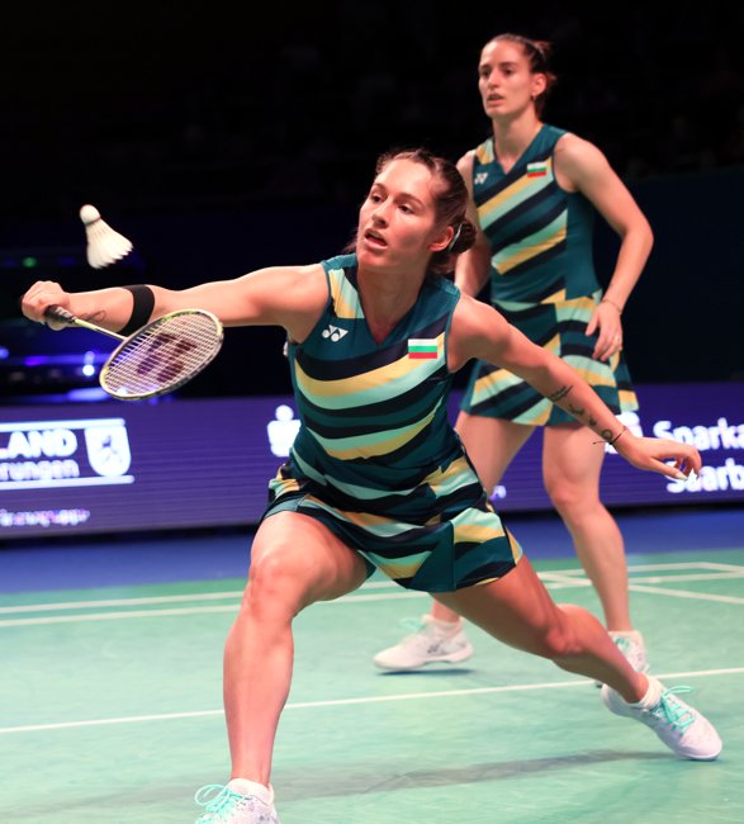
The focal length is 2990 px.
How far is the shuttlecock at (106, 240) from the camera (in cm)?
620.3
